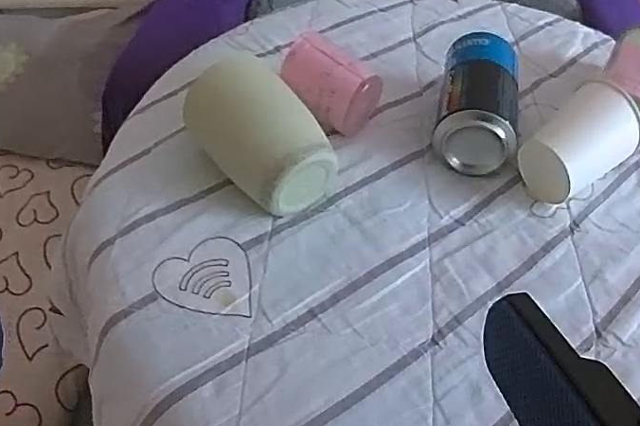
Is it wrong to say that the small pink cup seen at (334,84) sits left of the white paper cup seen at (579,140) from the camera's point of view?
1) yes
2) no
-> 2
Which side of the white paper cup seen at (579,140) is the inner side, facing the small pink cup seen at (334,84), in the image, left or right?
1) left
2) right
-> 1
